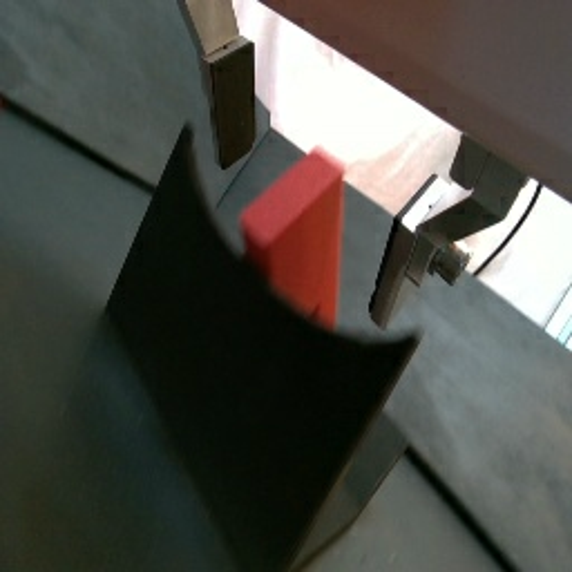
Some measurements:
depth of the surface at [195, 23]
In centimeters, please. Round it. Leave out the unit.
13
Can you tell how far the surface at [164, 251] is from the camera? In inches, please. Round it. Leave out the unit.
6
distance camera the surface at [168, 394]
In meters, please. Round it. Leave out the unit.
0.14
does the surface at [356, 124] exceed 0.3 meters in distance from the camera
Yes.
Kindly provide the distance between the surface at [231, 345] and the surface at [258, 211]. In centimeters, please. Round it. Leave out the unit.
4
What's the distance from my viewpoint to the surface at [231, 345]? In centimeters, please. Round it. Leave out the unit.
12
